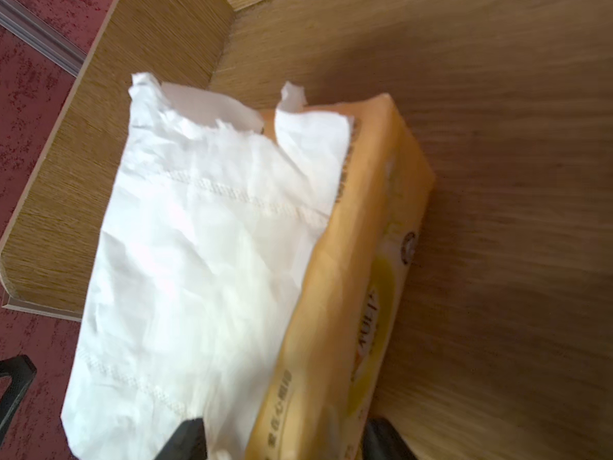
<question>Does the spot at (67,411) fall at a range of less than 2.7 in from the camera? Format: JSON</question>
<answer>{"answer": false}</answer>
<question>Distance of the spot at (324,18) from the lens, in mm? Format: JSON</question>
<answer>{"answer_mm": 220}</answer>
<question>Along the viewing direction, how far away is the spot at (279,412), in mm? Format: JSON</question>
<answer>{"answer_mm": 93}</answer>
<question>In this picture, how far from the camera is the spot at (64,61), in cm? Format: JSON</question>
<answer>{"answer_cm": 58.7}</answer>
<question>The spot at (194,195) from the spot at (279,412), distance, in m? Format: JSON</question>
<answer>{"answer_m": 0.066}</answer>
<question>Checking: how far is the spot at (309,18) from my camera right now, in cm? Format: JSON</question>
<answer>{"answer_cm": 22.8}</answer>
